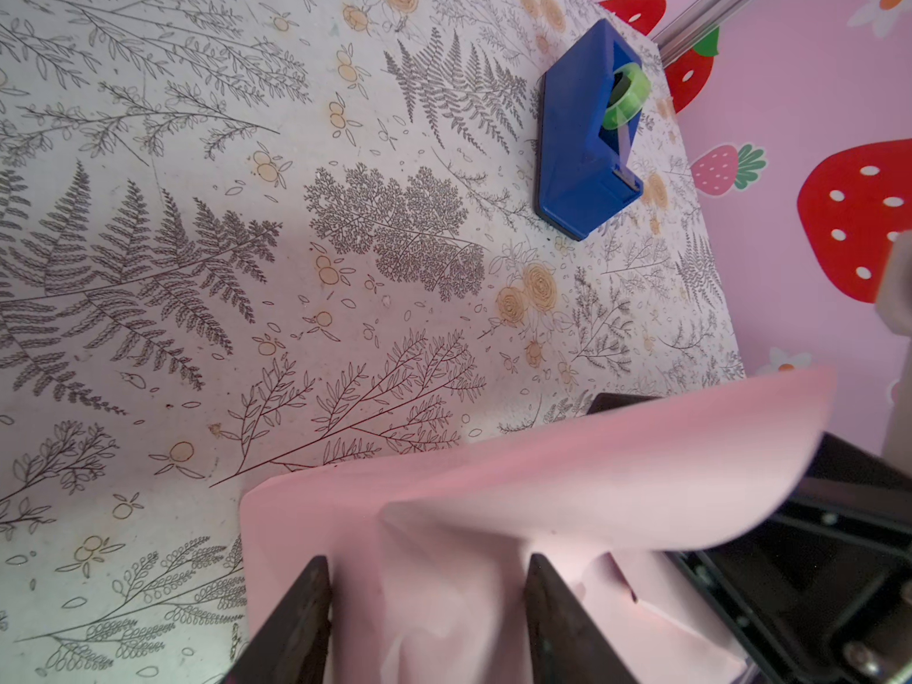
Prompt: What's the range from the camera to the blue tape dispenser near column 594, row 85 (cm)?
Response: 31.7 centimetres

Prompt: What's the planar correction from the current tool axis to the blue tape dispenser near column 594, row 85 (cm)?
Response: right 13.9 centimetres; up 12.6 centimetres

